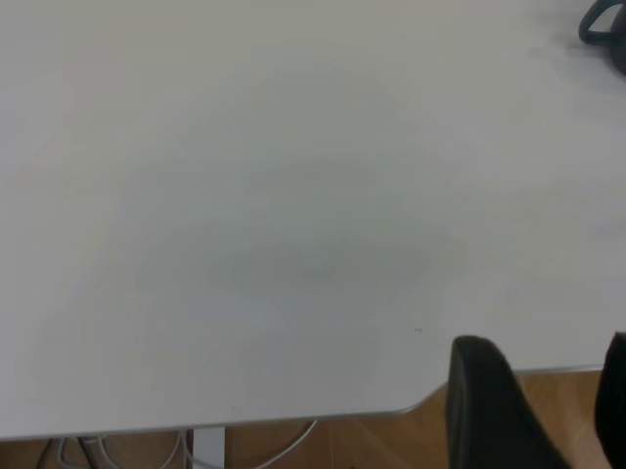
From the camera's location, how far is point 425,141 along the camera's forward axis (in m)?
0.537

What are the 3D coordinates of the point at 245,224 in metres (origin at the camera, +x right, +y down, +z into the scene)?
(-0.061, -0.014, 0.495)

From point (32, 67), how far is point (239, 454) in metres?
0.881

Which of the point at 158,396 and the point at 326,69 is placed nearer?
the point at 158,396

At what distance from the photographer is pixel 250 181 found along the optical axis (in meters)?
0.515

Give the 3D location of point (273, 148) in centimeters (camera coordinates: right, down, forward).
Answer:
(-4.1, -8.3, 53.1)

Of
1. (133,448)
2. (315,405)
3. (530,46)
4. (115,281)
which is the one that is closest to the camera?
(315,405)

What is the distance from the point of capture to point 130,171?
0.518m

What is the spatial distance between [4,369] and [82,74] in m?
0.279

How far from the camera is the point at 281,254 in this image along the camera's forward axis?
48.3 centimetres

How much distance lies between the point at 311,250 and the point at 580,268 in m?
0.214

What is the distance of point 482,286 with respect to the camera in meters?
0.471

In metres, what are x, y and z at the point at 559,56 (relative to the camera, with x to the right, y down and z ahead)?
(0.232, -0.180, 0.586)

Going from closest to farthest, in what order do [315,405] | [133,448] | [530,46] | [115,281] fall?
[315,405] < [115,281] < [530,46] < [133,448]

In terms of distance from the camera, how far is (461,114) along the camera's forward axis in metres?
0.551

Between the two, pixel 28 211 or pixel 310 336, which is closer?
pixel 310 336

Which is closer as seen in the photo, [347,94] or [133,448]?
[347,94]

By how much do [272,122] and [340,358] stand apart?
0.742ft

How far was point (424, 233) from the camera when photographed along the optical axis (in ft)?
1.618

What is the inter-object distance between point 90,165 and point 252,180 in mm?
141

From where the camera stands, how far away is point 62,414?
425mm

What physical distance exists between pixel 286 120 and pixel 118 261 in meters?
0.192

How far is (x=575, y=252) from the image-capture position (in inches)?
19.17
